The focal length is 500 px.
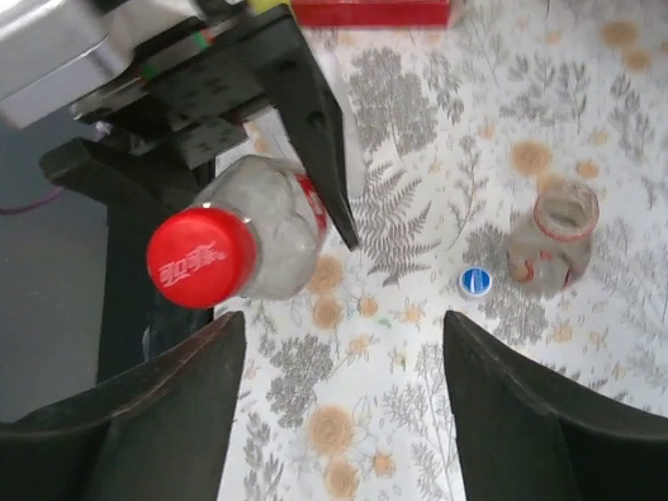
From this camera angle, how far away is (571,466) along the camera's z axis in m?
0.063

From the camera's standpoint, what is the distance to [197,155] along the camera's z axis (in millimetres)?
267

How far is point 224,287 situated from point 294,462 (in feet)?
1.101

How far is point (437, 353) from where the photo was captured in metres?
0.441

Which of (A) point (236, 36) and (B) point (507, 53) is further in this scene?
(B) point (507, 53)

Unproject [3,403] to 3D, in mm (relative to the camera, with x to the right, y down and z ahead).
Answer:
(-342, 159, 516)

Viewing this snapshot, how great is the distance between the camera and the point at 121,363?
0.503 metres

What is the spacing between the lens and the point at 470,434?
11.4 cm

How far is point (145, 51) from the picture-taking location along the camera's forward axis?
7.25 inches

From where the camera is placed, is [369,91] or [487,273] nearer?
[487,273]

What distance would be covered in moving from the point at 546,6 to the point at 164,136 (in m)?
0.512

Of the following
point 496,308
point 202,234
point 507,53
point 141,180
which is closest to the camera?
point 202,234

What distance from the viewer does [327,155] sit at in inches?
8.85

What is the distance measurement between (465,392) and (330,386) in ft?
1.129

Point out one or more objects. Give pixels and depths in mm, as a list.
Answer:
- red cap (202, 258): 144 mm
- blue cap (474, 282): 443 mm
- uncapped bottle (553, 239): 333 mm

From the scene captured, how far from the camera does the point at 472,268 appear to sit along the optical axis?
44.8cm

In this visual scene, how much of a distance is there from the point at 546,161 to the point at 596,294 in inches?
5.58

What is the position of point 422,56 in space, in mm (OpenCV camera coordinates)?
(102, -223, 571)
